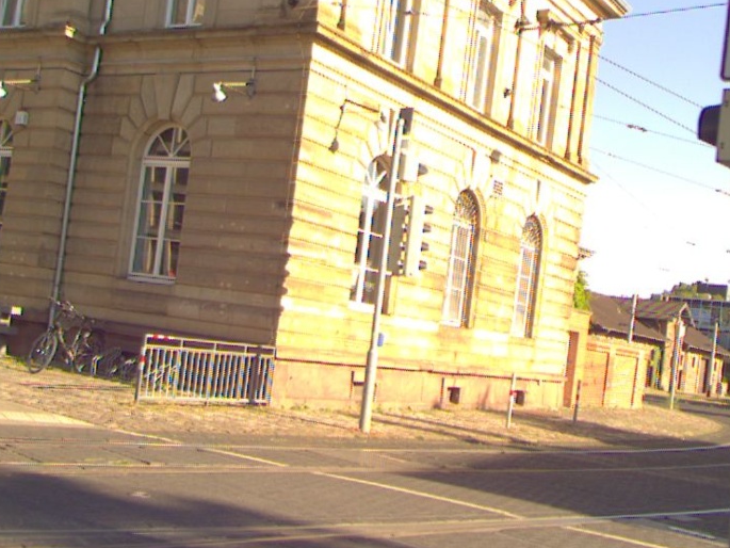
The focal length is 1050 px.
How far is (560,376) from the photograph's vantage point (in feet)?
87.2

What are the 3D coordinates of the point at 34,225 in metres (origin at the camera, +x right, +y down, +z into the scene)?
(-6.05, -0.84, 19.49)

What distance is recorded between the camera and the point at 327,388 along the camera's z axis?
59.1ft

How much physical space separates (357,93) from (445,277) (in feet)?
15.7

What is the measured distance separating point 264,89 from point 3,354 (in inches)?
263

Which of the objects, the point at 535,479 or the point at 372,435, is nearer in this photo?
the point at 535,479

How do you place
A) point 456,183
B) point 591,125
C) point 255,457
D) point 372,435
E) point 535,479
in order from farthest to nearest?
point 591,125
point 456,183
point 372,435
point 535,479
point 255,457

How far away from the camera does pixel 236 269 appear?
17.5 metres

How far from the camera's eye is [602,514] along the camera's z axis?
10.2 m

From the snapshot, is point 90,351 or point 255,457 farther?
point 90,351

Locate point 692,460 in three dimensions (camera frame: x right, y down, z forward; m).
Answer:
(5.83, 3.18, 18.46)

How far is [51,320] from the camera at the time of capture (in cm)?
1937

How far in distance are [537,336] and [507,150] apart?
472 centimetres

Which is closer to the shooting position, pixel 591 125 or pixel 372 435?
pixel 372 435

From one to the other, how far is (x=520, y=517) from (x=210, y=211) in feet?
32.5

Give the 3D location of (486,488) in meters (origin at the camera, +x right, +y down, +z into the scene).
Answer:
(1.27, 2.17, 10.92)

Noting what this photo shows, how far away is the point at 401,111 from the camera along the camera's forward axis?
19.4 metres

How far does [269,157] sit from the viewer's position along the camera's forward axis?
1734 cm

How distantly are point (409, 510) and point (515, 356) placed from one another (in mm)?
15733

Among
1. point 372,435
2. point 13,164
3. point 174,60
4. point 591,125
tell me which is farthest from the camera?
point 591,125

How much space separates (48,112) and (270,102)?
4.80m

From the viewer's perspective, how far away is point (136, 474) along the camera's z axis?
9.15 m

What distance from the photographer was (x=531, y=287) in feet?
83.5
